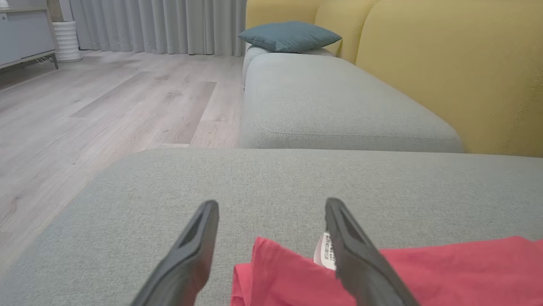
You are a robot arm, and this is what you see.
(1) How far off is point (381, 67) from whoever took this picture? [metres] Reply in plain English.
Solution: The estimated depth of point (381, 67) from the camera is 1.291 metres.
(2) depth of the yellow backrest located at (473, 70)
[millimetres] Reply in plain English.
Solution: The yellow backrest located at (473, 70) appears at a camera distance of 743 millimetres.
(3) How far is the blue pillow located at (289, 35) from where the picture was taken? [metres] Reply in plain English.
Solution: The camera sees the blue pillow located at (289, 35) at a depth of 1.667 metres.
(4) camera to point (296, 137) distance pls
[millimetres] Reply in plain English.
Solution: The z-distance from the camera to point (296, 137) is 646 millimetres.
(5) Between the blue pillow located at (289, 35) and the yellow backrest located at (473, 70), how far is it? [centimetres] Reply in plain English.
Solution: The yellow backrest located at (473, 70) and the blue pillow located at (289, 35) are 111.7 centimetres apart.
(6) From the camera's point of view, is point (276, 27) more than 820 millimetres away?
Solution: yes
